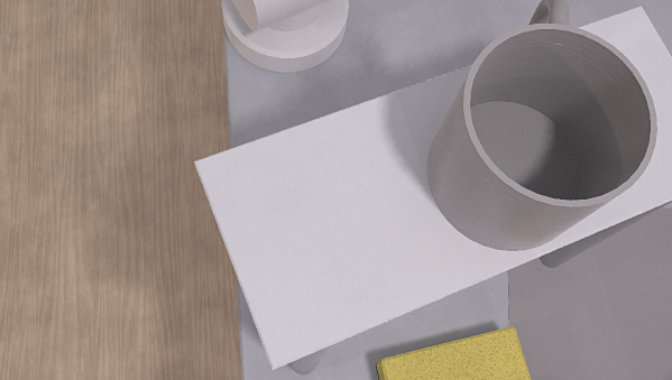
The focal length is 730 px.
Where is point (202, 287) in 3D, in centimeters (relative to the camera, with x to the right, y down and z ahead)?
(-21.6, 15.7, 120.0)

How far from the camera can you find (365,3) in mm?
689

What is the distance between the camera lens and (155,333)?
3.849 feet

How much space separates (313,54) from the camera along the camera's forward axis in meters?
0.637

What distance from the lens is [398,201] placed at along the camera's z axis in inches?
15.44

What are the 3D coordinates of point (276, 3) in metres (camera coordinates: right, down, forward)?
(-0.046, -0.143, 0.562)

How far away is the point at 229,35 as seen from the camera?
65.2 centimetres

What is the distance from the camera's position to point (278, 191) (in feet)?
1.276

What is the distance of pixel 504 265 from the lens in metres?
0.386

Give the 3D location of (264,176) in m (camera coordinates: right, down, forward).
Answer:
(-0.038, -0.007, 0.391)

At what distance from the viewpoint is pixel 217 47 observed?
1.330 m

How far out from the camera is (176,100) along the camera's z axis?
129.3 centimetres
